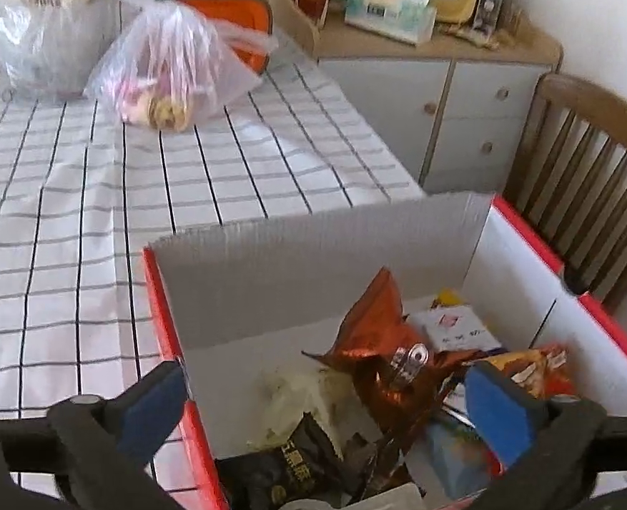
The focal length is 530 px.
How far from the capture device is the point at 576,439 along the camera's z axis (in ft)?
0.26

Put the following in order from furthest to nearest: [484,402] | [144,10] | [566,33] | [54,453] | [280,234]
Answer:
[566,33], [144,10], [280,234], [484,402], [54,453]

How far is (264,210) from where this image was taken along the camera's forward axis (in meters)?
0.55

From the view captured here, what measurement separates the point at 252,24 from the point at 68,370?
533 millimetres

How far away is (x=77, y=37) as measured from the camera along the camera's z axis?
2.095ft

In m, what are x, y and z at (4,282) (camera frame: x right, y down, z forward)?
(-0.277, 0.026, 0.423)

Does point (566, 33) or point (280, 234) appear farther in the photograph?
point (566, 33)

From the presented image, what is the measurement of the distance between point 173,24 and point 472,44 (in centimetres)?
69.7

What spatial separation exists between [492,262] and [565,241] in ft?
2.55

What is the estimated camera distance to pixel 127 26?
61.1cm

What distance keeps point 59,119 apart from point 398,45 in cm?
63.2

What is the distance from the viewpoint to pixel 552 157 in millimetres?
1100

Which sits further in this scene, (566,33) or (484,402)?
(566,33)

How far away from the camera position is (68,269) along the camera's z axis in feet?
1.47

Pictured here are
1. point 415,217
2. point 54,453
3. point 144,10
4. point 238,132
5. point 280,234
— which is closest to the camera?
point 54,453

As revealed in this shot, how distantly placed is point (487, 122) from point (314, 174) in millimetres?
646

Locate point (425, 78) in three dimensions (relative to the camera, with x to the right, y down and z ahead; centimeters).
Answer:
(21.4, -33.8, 97.2)

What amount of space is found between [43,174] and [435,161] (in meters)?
0.81

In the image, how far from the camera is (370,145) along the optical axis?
677mm

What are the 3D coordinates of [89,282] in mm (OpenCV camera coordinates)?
(-195, 24, 438)

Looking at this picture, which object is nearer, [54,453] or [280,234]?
[54,453]

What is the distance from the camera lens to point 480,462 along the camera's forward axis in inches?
13.07

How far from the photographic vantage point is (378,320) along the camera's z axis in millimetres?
339
